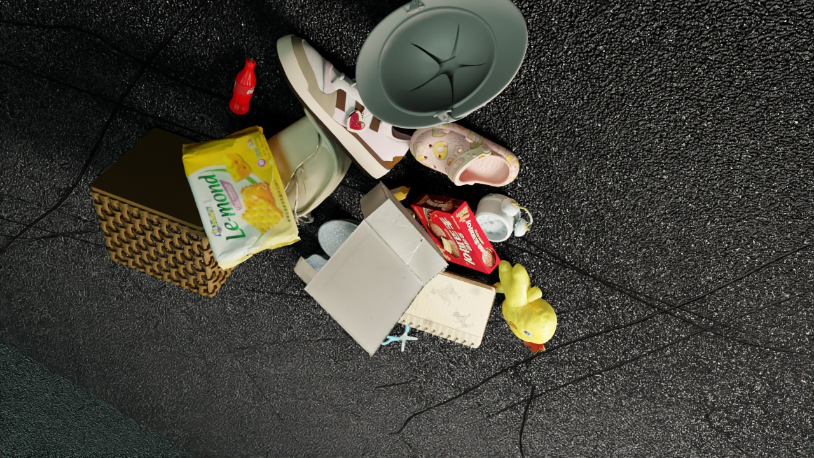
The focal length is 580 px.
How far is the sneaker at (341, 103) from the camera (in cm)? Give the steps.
Opposite edges: (277, 41), (398, 162)
Real span across the line of sight ≈ 29.5 cm
Apparent span = √((398 - 277)² + (162 - 41)²) = 171 px
Depth = focal length · real span / apparent span = 580 · 29.5 / 171 = 100.1 cm
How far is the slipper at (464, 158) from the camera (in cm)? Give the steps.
Opposite edges: (413, 133), (511, 181)
Real span across the line of sight ≈ 18.9 cm
Apparent span = √((511 - 413)² + (181 - 133)²) = 109 px
Depth = focal length · real span / apparent span = 580 · 18.9 / 109 = 100.6 cm
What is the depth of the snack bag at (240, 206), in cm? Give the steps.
Opposite edges: (191, 143), (233, 267)
Real span across the line of sight ≈ 24.6 cm
Apparent span = √((233 - 191)² + (267 - 143)²) = 131 px
Depth = focal length · real span / apparent span = 580 · 24.6 / 131 = 108.9 cm
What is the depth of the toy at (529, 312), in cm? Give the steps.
Opposite edges: (498, 264), (548, 340)
Real span across the line of sight ≈ 18.8 cm
Apparent span = √((548 - 498)² + (340 - 264)²) = 91 px
Depth = focal length · real span / apparent span = 580 · 18.8 / 91 = 119.8 cm
